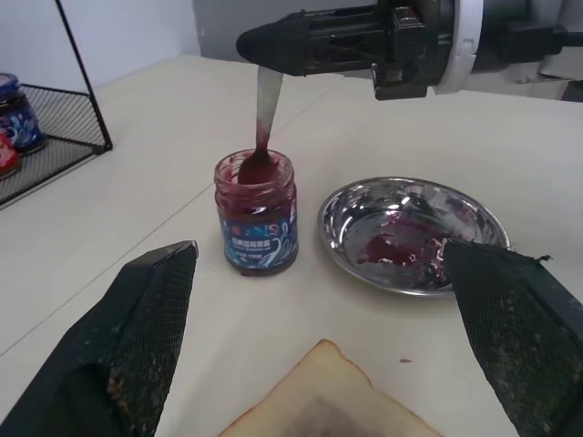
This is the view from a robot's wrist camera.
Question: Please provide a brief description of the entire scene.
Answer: A black robotic gripper holds a utensil in an open jar of dark red spread on a pale tabletop. A shiny metal dish with red smears stands beside the jar, and a slice of bread lies in the foreground. A black mesh holder containing other jars is partly visible at the left.

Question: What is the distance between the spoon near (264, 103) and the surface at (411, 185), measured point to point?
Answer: 0.159 m.

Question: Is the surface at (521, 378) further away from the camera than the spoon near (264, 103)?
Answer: No.

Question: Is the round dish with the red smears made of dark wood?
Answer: No, the dish is made of shiny, silver-coloured metal.

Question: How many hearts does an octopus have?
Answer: Three hearts

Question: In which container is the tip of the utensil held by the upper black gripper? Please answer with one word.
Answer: Jar

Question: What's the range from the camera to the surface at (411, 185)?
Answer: 0.316 m.

